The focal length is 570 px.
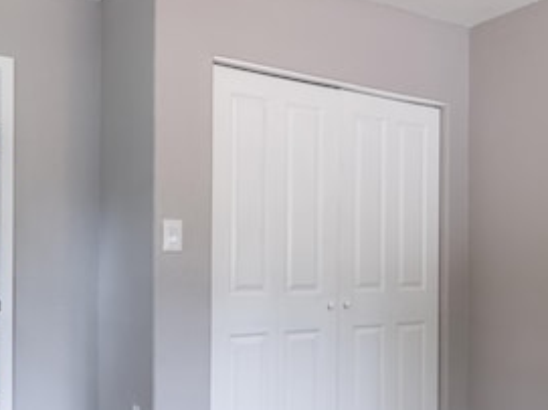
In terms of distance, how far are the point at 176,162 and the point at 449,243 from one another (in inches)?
73.5

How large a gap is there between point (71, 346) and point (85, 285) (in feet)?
1.09

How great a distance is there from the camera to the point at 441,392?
11.6ft

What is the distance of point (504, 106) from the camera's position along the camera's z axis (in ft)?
11.7

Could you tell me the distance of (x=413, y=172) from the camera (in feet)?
11.5

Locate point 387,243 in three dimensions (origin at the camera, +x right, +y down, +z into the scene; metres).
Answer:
(0.63, 0.23, 3.36)

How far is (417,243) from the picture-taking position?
3495 mm

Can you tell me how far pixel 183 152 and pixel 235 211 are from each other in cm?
40

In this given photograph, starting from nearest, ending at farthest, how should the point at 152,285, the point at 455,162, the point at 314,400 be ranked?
the point at 152,285, the point at 314,400, the point at 455,162

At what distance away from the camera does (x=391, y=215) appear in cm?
339

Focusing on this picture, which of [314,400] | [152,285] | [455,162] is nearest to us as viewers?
[152,285]

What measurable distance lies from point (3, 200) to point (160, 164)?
90 centimetres

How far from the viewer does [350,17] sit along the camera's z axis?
10.7ft

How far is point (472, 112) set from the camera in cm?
375

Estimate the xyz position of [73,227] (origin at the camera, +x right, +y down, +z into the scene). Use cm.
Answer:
(-108, 12, 297)

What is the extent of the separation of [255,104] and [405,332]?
160cm

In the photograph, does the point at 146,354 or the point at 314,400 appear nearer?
the point at 146,354

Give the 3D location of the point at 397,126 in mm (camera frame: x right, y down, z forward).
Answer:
(692, -439, 3458)

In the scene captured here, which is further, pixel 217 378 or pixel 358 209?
pixel 358 209

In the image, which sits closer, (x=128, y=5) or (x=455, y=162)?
(x=128, y=5)

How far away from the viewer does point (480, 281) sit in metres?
3.60

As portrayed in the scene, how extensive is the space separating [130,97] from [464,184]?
2118mm

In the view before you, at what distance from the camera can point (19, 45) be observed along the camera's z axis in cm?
290
